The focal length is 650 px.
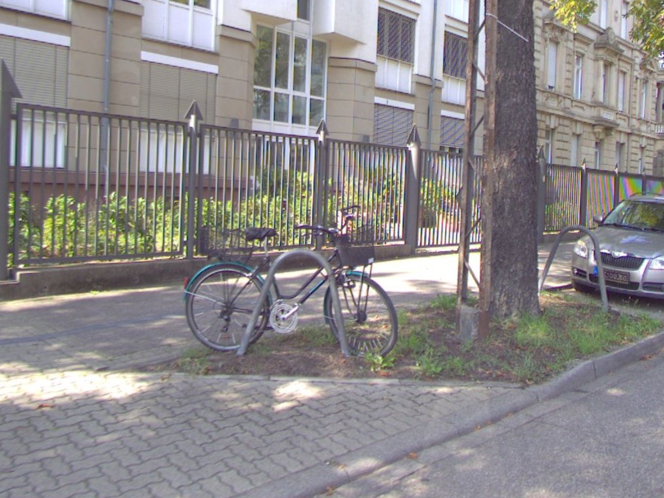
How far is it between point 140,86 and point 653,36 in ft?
43.6

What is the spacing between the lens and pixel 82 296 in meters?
7.03

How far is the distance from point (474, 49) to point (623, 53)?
1324 inches

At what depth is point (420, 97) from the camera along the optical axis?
71.3ft

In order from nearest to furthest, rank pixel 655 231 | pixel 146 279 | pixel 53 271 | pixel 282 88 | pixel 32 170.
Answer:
pixel 53 271 → pixel 146 279 → pixel 655 231 → pixel 32 170 → pixel 282 88

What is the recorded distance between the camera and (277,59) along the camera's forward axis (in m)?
20.8

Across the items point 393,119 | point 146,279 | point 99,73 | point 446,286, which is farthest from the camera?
point 393,119

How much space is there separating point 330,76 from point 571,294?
12464mm

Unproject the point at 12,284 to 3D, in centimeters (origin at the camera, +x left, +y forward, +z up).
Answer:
(339, 684, -36)

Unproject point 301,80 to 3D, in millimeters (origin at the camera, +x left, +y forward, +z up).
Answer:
(1020, 20971, 5368)

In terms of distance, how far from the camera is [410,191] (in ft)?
39.6

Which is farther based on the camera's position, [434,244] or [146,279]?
[434,244]

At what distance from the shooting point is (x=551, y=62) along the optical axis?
28599mm

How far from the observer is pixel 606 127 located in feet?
111

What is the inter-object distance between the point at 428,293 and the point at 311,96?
12.0 m

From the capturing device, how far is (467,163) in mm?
5768

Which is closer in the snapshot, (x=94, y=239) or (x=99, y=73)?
(x=94, y=239)

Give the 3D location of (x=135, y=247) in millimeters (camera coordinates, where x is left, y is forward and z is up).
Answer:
(3005, 9842, 26)

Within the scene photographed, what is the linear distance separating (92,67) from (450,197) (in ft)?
25.9

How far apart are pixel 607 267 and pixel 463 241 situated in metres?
4.07

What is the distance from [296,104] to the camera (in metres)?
21.1

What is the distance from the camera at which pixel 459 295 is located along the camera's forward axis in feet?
24.5

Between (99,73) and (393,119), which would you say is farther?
(393,119)
